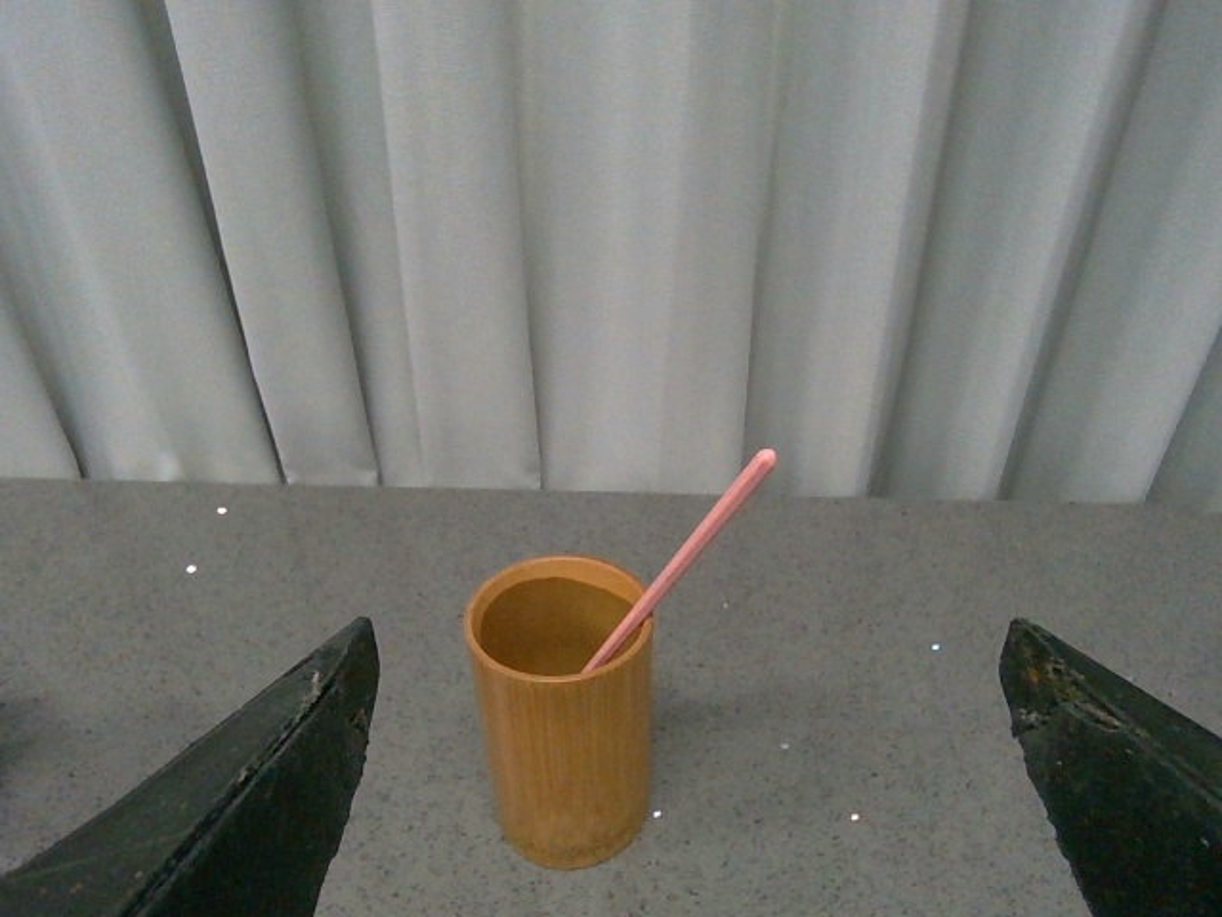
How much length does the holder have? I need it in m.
0.145
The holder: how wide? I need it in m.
0.074
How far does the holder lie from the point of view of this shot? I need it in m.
0.300
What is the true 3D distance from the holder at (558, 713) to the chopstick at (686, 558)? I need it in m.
0.079
